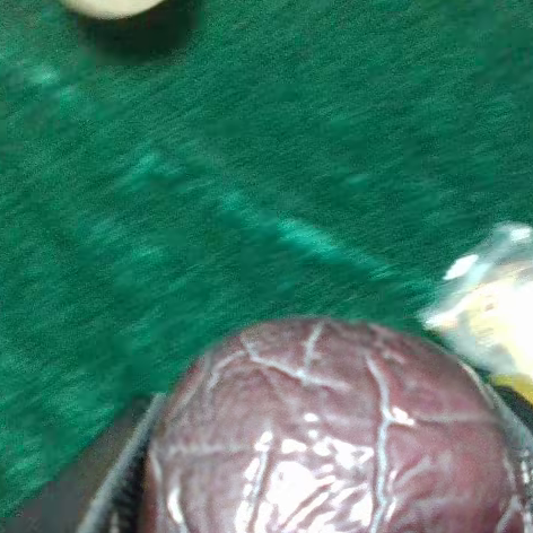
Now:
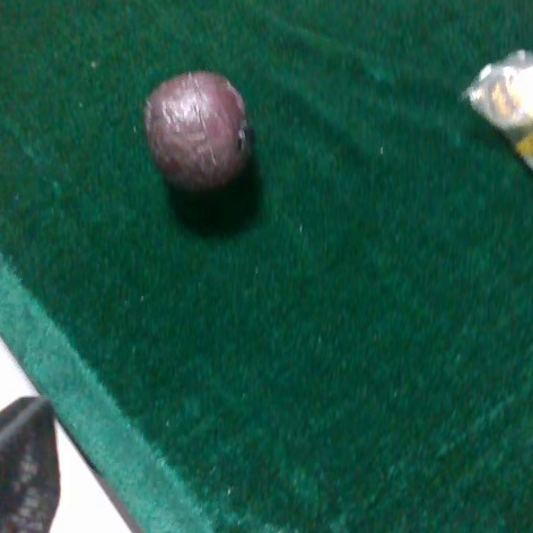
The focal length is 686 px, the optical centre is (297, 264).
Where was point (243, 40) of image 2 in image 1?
[107, 168]
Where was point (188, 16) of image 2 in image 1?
[22, 120]
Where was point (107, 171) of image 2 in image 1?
out of view
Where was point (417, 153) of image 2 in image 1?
hidden
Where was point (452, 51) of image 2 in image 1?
[419, 211]
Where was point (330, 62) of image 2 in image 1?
[236, 217]
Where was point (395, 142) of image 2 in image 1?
hidden
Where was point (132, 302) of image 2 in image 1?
out of view
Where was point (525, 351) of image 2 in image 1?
out of view
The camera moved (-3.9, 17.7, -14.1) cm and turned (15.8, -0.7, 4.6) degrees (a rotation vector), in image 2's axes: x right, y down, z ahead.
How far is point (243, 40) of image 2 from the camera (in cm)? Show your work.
Same point in image 1: (107, 168)
Lens distortion: small
Without the rotation = (107, 168) rotated by (-15.8, 0.7, -4.6) degrees = (116, 373)
Disparity in y = 373 - 40 = 333 px
Pixels from centre = 373 - 264 = 109 px
Depth = (focal length * move down - pixels from centre * move ahead) / disparity = (686 * 17.7 - 109 * (-14.1)) / 333 = (12142.2 - (-1536.9)) / 333 = 13679.1 / 333 = 41.1 cm
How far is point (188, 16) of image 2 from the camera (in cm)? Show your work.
Same point in image 1: (22, 120)
Lens distortion: small
Without the rotation = (22, 120) rotated by (-15.8, 0.7, -4.6) degrees = (33, 333)
Disparity in y = 333 - 16 = 317 px
Pixels from centre = 333 - 264 = 69 px
Depth = (focal length * move down - pixels from centre * move ahead) / disparity = (686 * 17.7 - 69 * (-14.1)) / 317 = (12142.2 - (-972.9)) / 317 = 13115.1 / 317 = 41.4 cm
